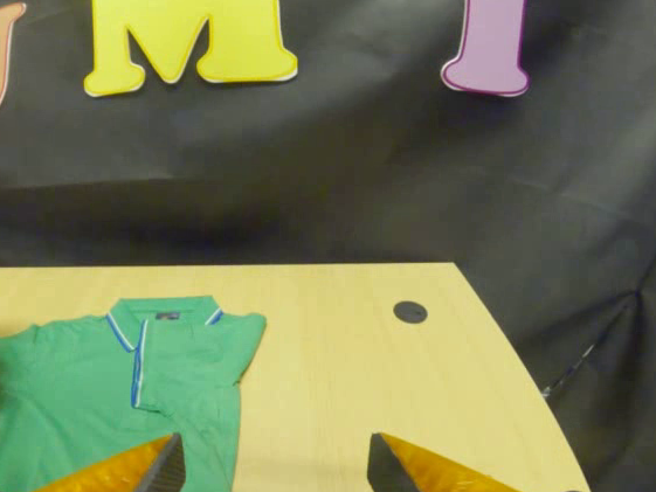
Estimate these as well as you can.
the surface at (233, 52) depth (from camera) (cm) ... 47
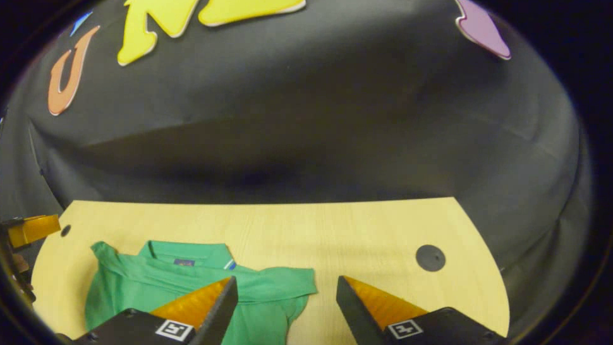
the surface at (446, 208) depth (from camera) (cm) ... 34
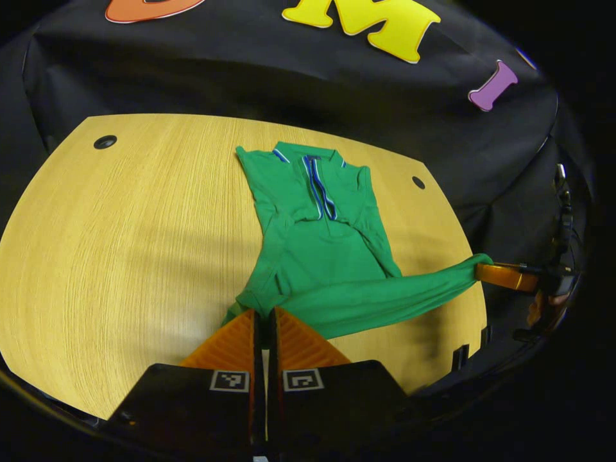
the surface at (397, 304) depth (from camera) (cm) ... 23
